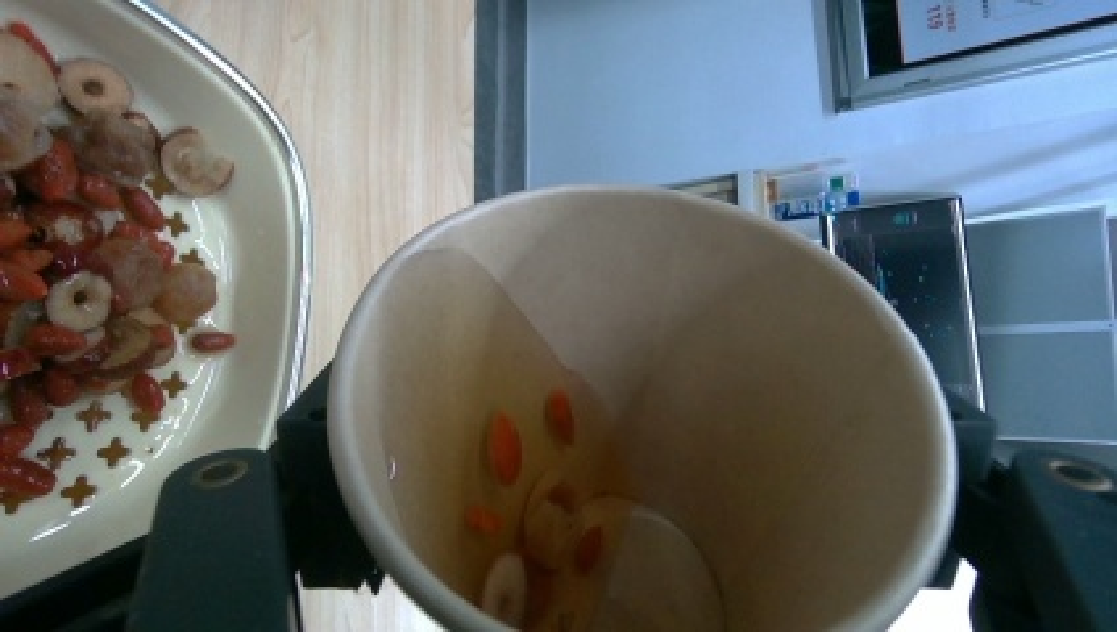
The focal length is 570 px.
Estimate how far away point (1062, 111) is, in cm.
112.5
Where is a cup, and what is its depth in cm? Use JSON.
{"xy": [738, 343], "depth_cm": 10.2}
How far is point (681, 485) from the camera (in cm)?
12.7
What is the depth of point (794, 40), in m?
1.376
